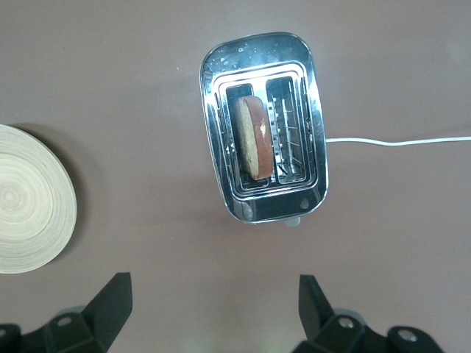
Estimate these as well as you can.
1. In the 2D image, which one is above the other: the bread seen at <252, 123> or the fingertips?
the bread seen at <252, 123>
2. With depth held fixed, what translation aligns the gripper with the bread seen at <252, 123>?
0.030 metres to the right / 0.103 metres up
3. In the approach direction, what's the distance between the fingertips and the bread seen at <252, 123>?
0.178 metres
